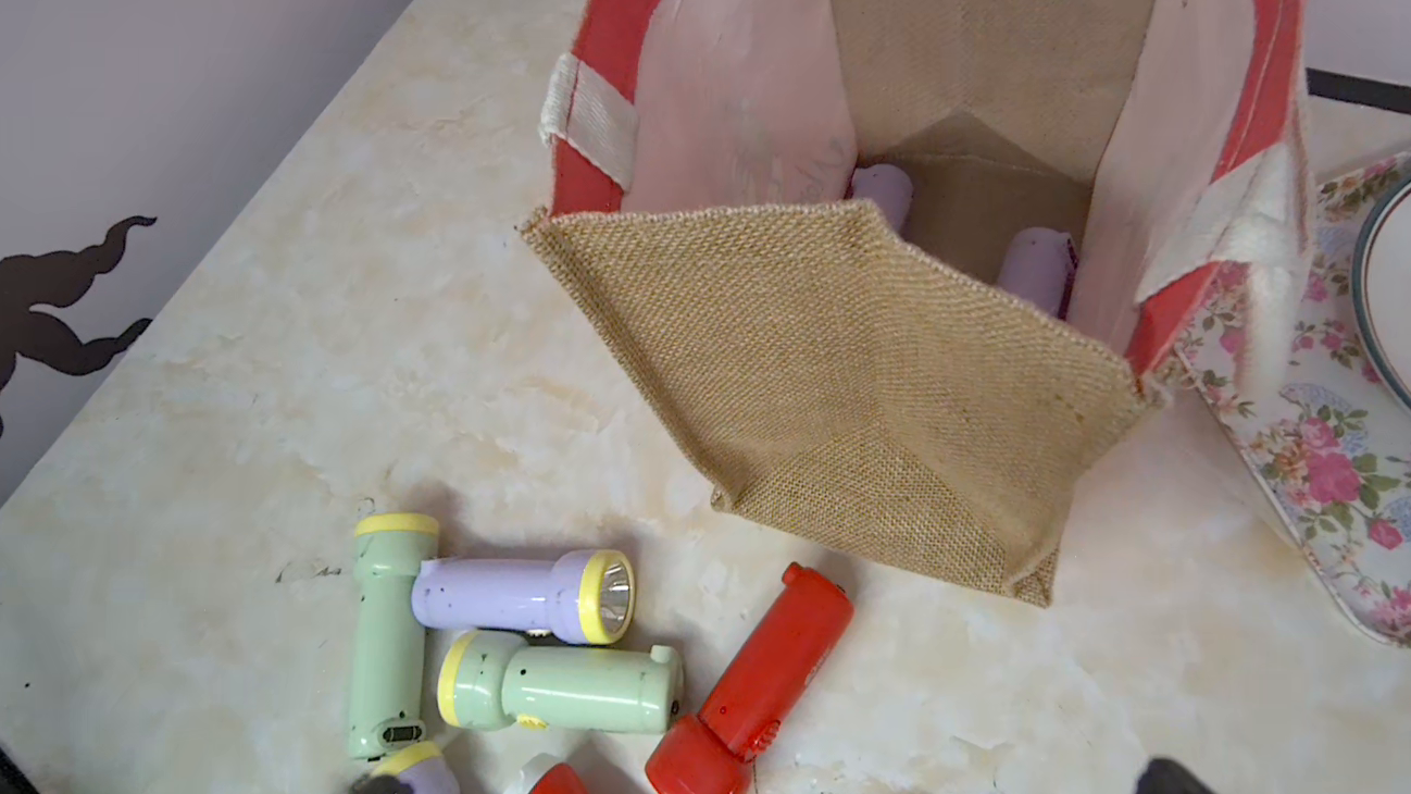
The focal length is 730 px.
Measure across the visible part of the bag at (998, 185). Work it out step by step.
True size ≈ 20.9 cm
Endpoints: (555, 184), (1307, 187)
Apparent size = √((1307 - 555)² + (187 - 184)²) = 752 px
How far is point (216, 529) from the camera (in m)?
0.494
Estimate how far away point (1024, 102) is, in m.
0.398
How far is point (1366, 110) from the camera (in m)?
0.447
